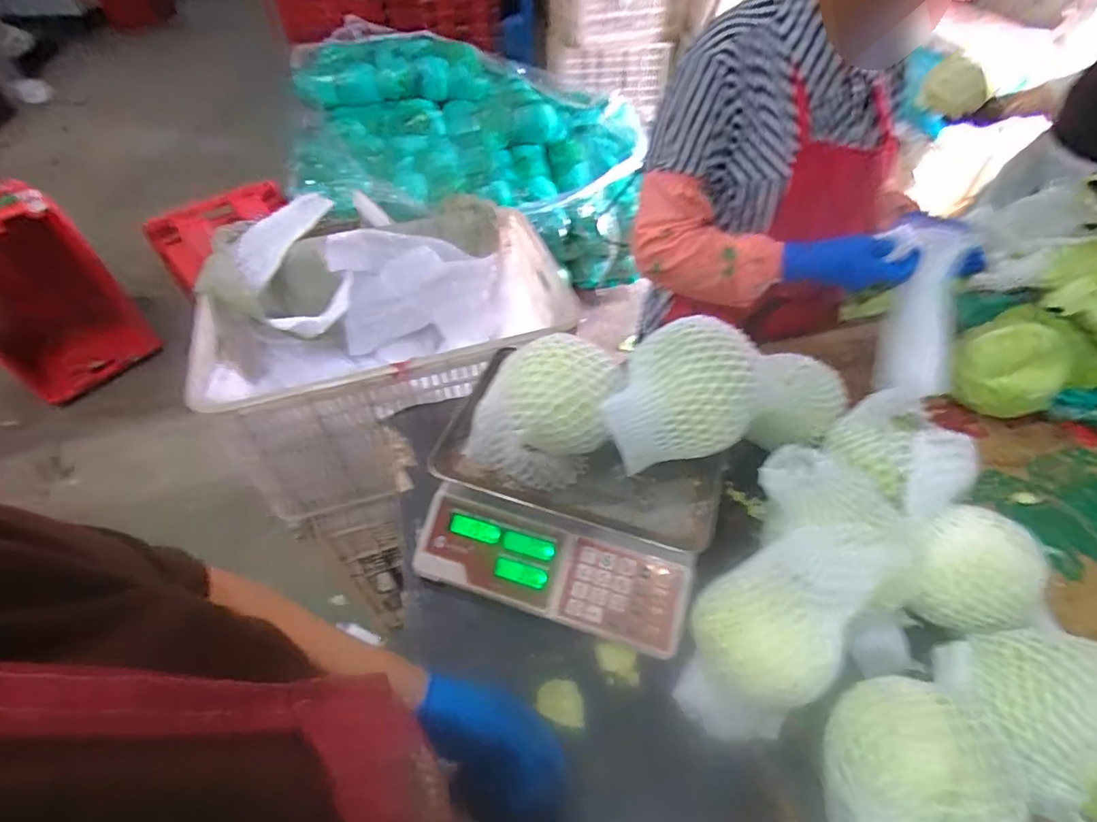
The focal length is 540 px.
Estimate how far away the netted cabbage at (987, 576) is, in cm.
57.7
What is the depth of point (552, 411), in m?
0.540
